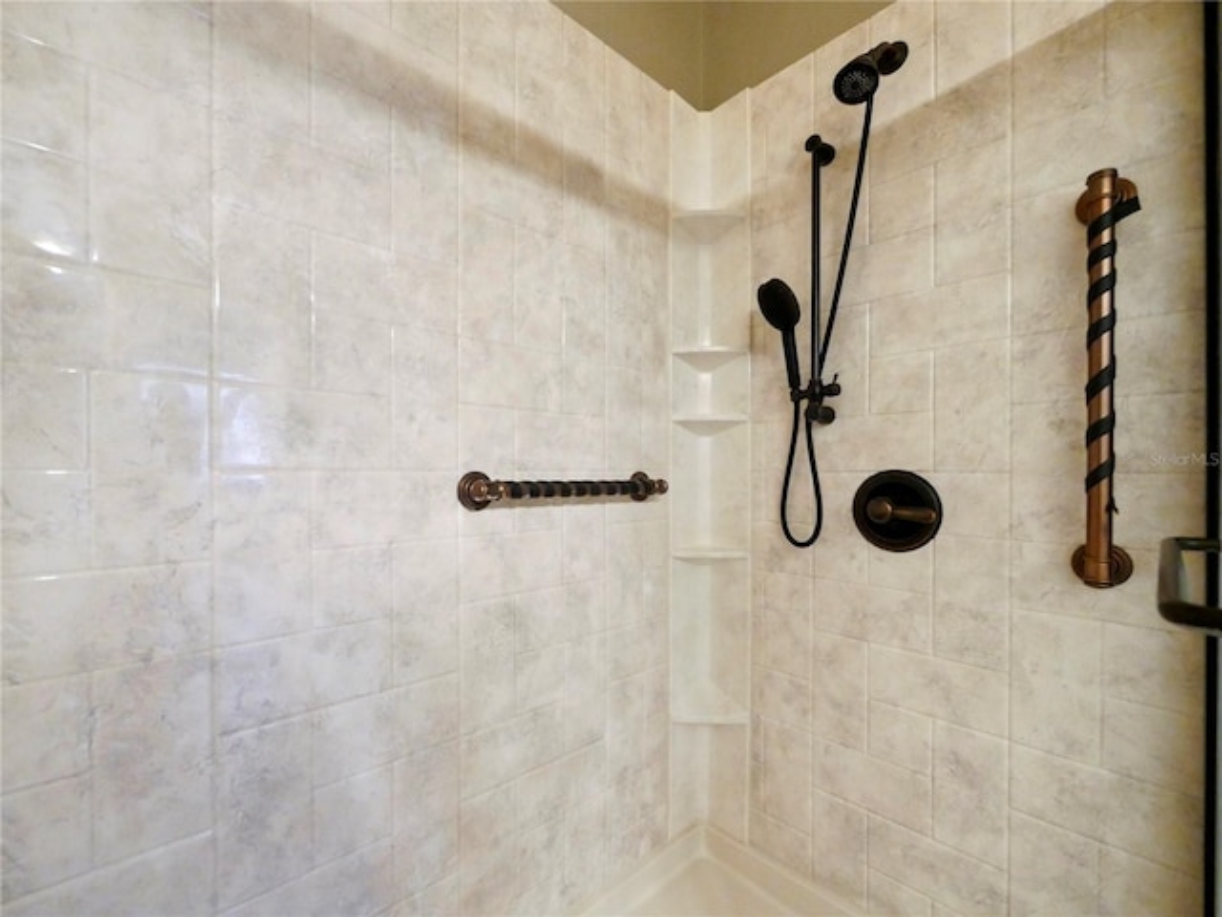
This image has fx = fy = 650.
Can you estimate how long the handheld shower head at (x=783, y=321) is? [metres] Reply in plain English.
around 0.23 m

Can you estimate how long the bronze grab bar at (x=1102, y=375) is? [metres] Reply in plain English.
around 0.63 m

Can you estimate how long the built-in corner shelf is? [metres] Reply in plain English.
around 1.71 m

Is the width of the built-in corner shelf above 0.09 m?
yes

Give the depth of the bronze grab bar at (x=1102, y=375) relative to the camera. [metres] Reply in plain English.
That's 0.97 m.

